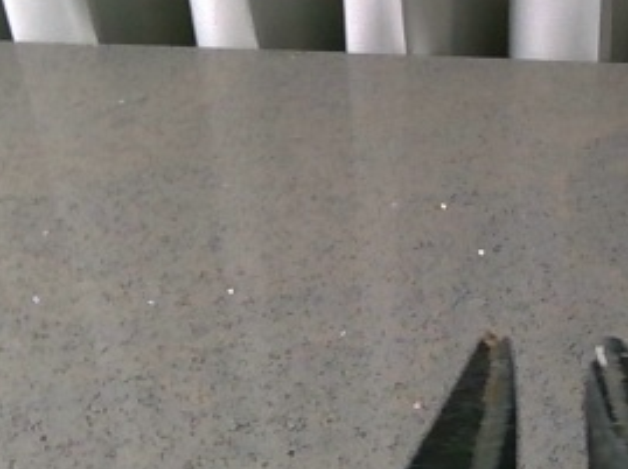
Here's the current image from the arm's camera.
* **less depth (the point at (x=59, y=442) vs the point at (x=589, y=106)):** The point at (x=59, y=442)
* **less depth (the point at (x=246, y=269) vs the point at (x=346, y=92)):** The point at (x=246, y=269)
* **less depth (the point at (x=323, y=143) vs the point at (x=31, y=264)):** The point at (x=31, y=264)
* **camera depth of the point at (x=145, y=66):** 30 inches
